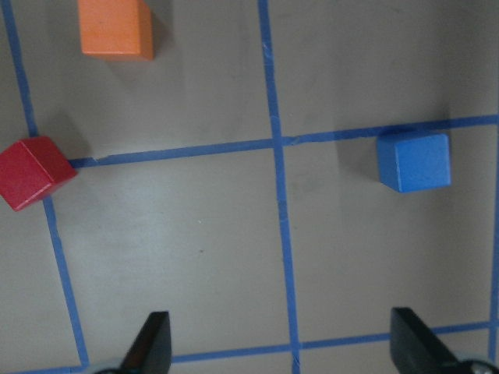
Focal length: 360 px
(1) Leave the rightmost of the two items and take the other. Which one gets taken, the blue block at (413, 159) or the red block at (35, 167)?
Solution: The red block.
(2) If you extend the line from the blue block at (413, 159) through the red block at (35, 167) beyond the red block at (35, 167), does it keep heading right or left horizontally?
Solution: Left.
